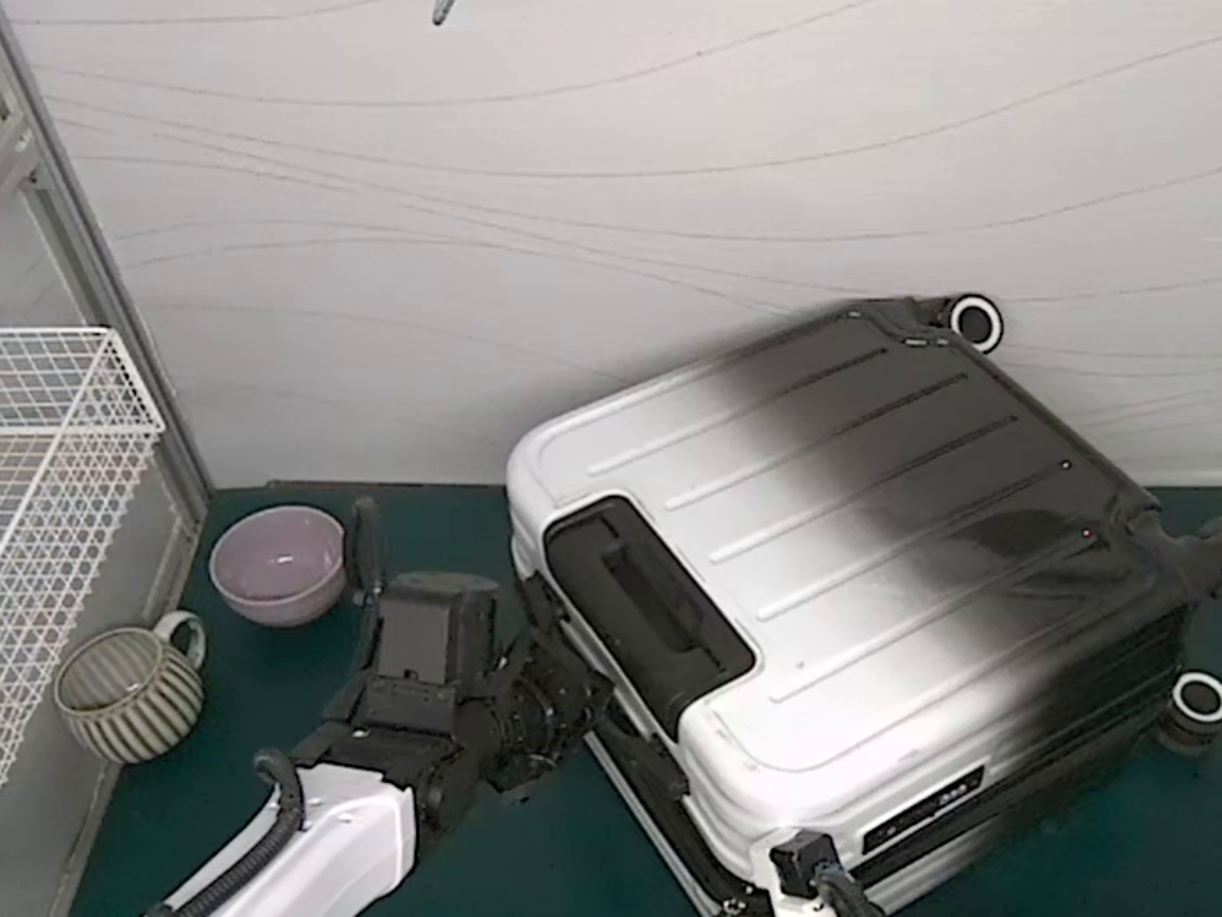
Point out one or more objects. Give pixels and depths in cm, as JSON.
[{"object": "purple ceramic bowl", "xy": [274, 565], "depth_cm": 113.3}]
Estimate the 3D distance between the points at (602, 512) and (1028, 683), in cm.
31.6
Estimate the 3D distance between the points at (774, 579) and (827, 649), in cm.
7.1
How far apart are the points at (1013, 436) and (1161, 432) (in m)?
0.318
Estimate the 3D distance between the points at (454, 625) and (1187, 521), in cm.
52.9
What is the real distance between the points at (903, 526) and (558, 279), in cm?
39.1
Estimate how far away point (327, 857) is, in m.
0.568
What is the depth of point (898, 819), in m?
0.821
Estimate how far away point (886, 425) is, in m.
0.964
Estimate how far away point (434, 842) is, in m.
0.662
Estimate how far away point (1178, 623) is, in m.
0.885
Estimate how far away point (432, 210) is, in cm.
104.1
